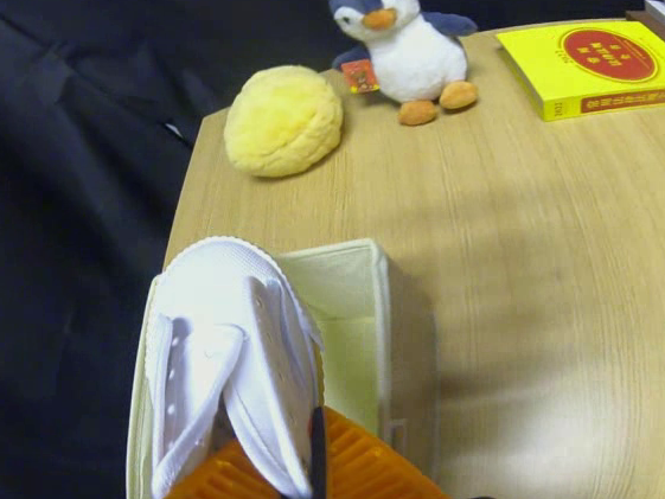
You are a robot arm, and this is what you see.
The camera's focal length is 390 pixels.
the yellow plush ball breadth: 148 mm
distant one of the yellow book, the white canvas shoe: The yellow book
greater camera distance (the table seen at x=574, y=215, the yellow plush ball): The yellow plush ball
